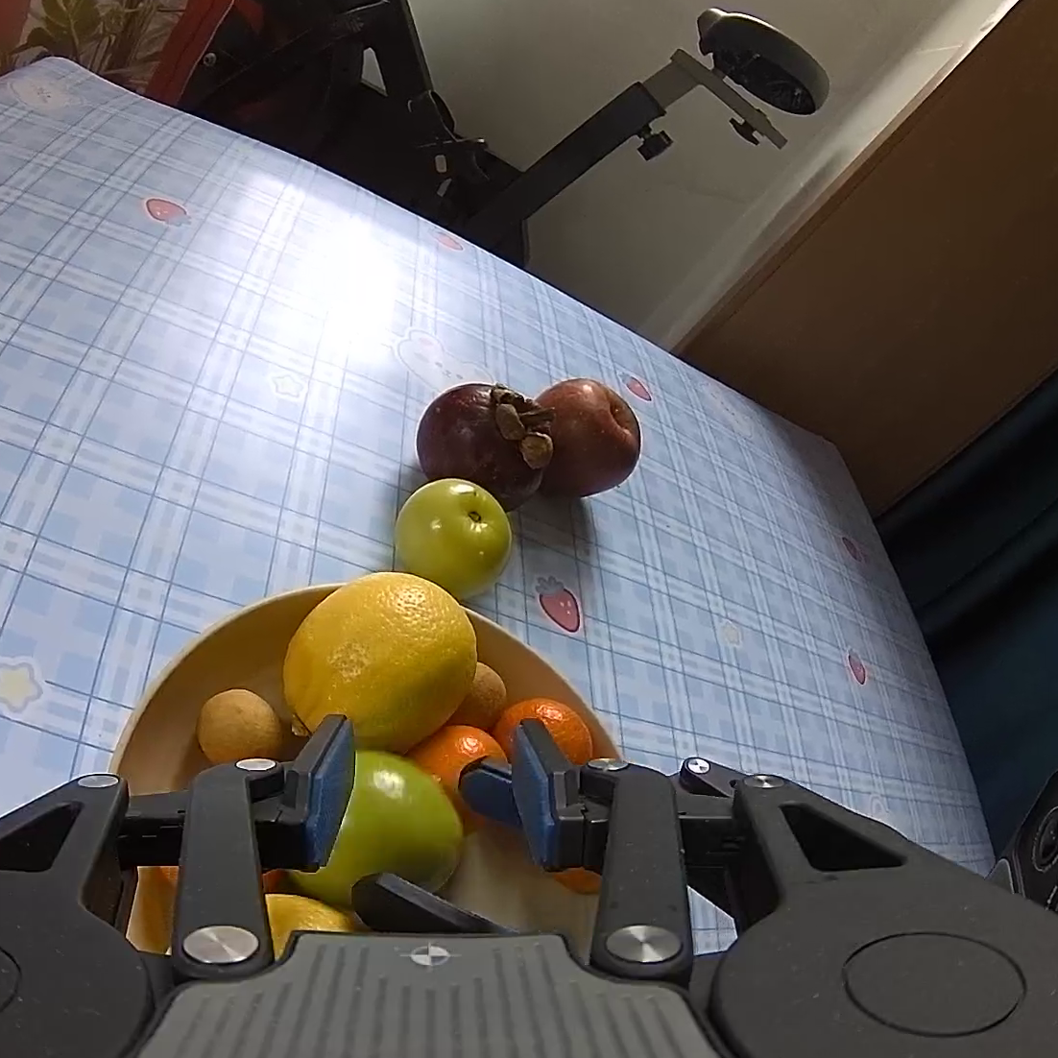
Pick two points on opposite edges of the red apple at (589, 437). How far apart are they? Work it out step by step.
Real size ≈ 5.8 cm
Edge pixels: (585, 379), (593, 494)
Size in the image = √((593 − 585)² + (494 − 379)²) = 115 px
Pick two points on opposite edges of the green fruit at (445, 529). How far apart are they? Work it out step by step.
Real size ≈ 4.6 cm
Edge pixels: (402, 507), (506, 562)
Size in the image = √((506 − 402)² + (562 − 507)²) = 118 px
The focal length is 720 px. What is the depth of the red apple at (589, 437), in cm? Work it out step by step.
Distance = focal length × real size / size in the image = 720 × 5.8 / 115 = 36.3 cm
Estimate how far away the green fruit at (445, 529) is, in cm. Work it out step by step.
Distance = focal length × real size / size in the image = 720 × 4.6 / 118 = 28.1 cm
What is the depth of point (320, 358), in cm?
34.7
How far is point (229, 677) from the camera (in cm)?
21.4
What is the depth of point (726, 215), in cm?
113.1
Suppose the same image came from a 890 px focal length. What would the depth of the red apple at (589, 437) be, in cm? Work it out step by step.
Distance = focal length × real size / size in the image = 890 × 5.8 / 115 = 44.9 cm
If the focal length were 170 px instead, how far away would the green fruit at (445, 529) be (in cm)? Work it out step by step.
Distance = focal length × real size / size in the image = 170 × 4.6 / 118 = 6.6 cm
